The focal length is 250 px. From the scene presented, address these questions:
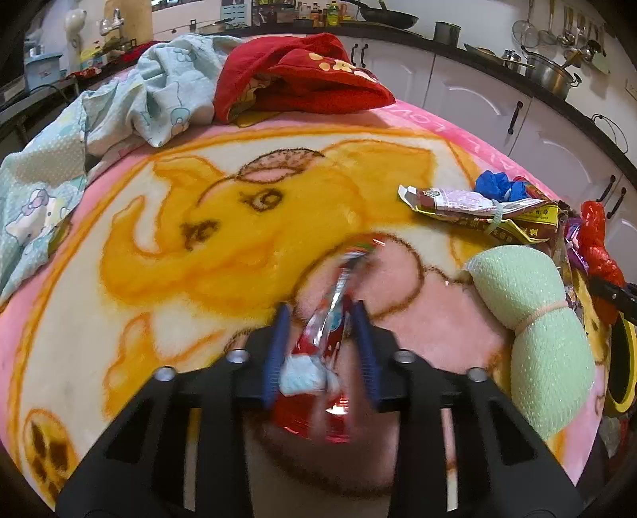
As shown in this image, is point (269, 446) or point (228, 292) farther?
point (228, 292)

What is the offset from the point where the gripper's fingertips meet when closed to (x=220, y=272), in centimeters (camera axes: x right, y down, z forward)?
(-5.6, -2.4, 0.3)

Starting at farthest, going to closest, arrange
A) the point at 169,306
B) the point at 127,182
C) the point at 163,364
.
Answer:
the point at 127,182, the point at 169,306, the point at 163,364

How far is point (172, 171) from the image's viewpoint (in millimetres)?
199

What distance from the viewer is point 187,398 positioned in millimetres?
60

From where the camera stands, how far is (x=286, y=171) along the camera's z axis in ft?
0.66

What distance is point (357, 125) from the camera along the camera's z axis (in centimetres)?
28.1

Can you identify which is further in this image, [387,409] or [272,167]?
[272,167]

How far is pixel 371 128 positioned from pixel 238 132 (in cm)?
16.5

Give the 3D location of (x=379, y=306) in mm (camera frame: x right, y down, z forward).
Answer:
(33, 29, 127)

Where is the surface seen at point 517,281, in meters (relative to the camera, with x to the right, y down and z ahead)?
(0.111, 0.016, 0.103)

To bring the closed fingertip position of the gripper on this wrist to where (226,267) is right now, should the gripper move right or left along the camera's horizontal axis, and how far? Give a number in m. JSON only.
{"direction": "left", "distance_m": 0.053}

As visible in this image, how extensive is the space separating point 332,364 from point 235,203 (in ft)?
0.43

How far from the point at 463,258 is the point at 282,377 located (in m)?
0.14

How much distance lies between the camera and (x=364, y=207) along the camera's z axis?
6.97 inches

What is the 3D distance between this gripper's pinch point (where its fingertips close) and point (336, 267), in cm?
3.1

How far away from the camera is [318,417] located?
0.291 ft

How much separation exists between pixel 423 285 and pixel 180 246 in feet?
0.51

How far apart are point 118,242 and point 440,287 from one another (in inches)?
9.02

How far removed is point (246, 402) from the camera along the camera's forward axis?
0.06m

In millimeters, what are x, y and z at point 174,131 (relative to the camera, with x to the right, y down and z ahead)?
(-167, -141, 224)

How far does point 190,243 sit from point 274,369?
107mm

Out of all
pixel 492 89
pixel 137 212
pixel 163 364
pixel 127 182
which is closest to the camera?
pixel 163 364

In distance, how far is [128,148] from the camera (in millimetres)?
222

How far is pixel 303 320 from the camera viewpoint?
12.0cm

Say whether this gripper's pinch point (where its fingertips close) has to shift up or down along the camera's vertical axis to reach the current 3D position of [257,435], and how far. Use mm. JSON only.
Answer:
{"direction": "down", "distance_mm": 44}

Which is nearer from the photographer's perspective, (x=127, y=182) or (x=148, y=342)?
(x=148, y=342)
